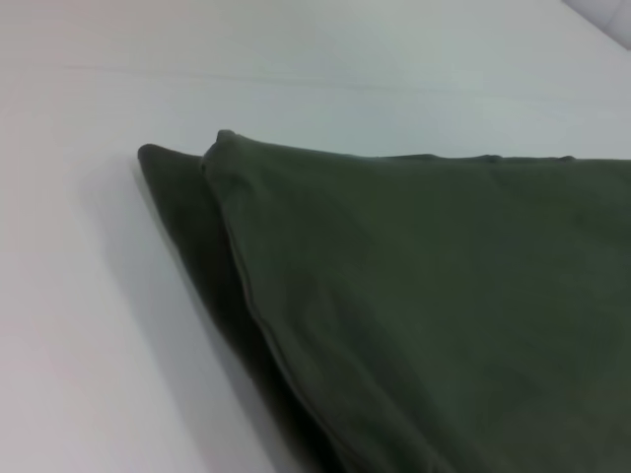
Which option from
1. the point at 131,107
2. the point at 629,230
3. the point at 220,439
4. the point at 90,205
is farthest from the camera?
the point at 629,230

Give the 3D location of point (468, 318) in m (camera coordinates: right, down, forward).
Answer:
(0.084, 0.041, 0.317)

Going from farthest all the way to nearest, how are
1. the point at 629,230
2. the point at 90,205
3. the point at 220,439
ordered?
the point at 629,230 → the point at 90,205 → the point at 220,439

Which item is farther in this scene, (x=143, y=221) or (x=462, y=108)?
(x=462, y=108)

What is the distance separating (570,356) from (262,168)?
0.197 metres

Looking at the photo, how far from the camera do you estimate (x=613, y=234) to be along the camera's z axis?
0.447 metres

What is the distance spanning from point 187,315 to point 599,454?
0.200 metres

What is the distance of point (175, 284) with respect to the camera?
266 mm

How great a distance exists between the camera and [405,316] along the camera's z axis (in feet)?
0.982

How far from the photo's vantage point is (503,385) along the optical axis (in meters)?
0.290

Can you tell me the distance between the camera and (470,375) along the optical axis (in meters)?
0.287

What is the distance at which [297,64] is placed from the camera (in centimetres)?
47.4

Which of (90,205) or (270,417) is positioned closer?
(270,417)

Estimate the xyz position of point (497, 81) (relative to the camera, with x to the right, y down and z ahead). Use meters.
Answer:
(0.190, -0.160, 0.609)

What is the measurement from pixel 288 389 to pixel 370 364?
0.136ft

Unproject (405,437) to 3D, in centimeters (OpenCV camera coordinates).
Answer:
(3.9, 8.0, 24.4)

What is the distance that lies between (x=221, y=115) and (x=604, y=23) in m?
0.796

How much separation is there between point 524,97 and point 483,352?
1.252ft

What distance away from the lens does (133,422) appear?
0.700 feet

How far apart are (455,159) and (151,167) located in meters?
0.235

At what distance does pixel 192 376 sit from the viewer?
0.235 metres

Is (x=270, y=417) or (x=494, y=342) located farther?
(x=494, y=342)

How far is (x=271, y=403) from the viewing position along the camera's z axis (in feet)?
0.782
